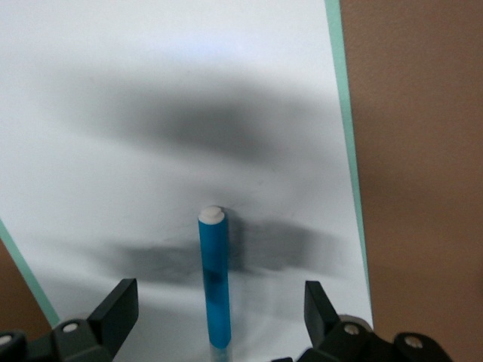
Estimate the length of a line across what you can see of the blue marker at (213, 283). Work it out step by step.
True size ≈ 1.5 cm
Edge pixels: (204, 284), (227, 283)
Apparent size = √((227 − 204)² + (284 − 283)²) = 23 px
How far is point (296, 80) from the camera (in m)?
0.16
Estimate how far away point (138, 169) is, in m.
0.17
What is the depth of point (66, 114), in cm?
15.9
